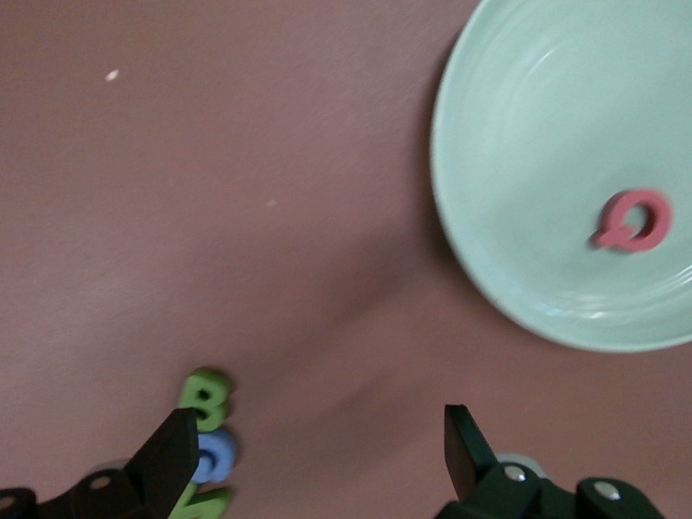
how far r the fingers from the pale green plate at (563, 110)
Reply in plain English.
My estimate: 18.3 cm.
